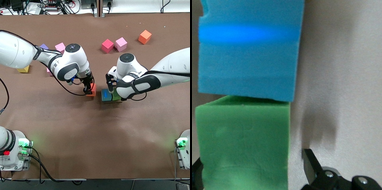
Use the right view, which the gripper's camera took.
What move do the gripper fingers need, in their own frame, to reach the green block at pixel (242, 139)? left: 0.6cm, up: 4.1cm, back: 6.6cm
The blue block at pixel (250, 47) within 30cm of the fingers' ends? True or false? true
